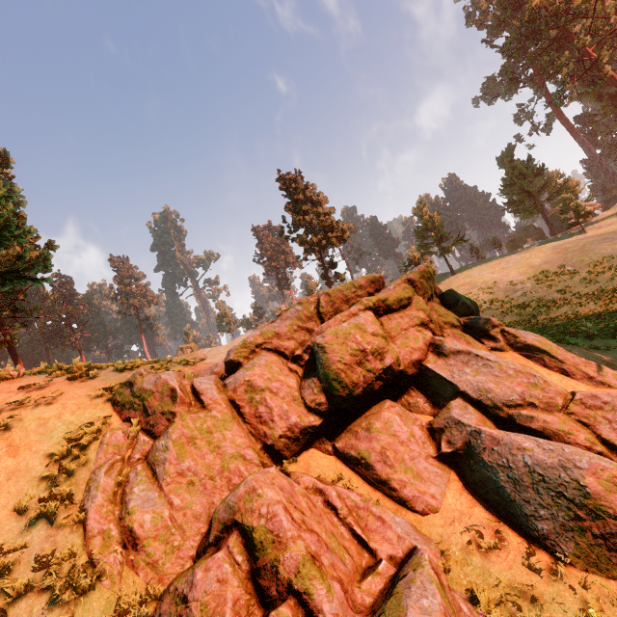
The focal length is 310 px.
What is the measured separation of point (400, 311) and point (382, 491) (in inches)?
178

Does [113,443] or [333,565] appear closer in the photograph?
[333,565]

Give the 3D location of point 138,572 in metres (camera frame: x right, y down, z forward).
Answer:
(-2.54, 3.93, 4.60)

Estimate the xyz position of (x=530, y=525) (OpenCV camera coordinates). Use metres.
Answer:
(3.40, 3.33, 4.72)

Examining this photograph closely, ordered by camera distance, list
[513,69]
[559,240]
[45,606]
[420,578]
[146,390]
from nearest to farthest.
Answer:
[420,578]
[45,606]
[146,390]
[559,240]
[513,69]

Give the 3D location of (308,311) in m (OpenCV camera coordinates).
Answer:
(0.01, 0.09, 8.48)

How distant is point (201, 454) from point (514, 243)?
7226 cm

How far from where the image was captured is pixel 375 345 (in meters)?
7.00

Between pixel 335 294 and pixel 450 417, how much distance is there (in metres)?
4.21

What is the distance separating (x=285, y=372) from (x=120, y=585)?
439cm

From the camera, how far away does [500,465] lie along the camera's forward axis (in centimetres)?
525

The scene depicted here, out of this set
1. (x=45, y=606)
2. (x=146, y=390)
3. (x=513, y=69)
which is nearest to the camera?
(x=45, y=606)

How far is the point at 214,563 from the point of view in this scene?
4078mm

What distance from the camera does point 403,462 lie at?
238 inches

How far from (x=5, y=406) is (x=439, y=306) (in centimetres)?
1173

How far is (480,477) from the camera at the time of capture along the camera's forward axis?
5516 millimetres

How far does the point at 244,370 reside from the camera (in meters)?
7.25

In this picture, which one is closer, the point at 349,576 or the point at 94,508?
the point at 349,576

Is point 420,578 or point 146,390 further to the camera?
point 146,390

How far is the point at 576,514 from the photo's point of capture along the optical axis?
444 cm

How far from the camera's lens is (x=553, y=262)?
33.3 metres

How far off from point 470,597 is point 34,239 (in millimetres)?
48264

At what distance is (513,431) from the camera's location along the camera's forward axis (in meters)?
6.26
